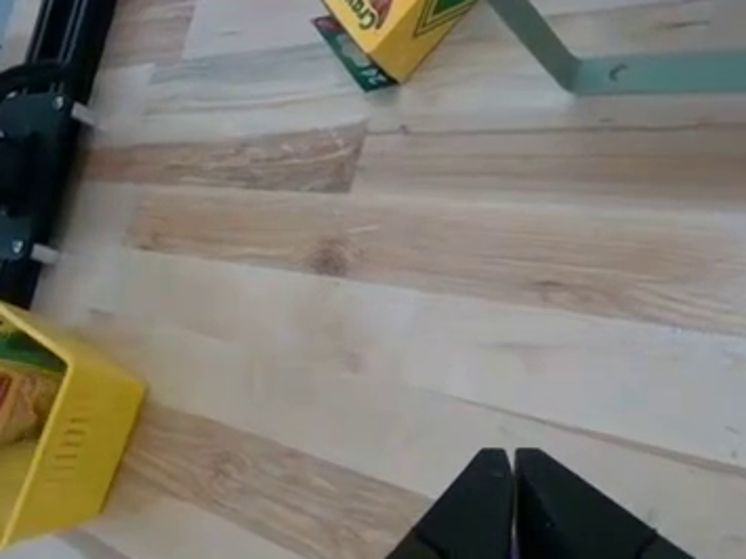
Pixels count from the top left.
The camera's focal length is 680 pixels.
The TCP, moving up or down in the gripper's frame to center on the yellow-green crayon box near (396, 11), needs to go 9.6 centimeters up.
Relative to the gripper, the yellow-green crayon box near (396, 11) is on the left.
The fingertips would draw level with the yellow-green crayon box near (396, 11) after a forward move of 25.7 centimeters.
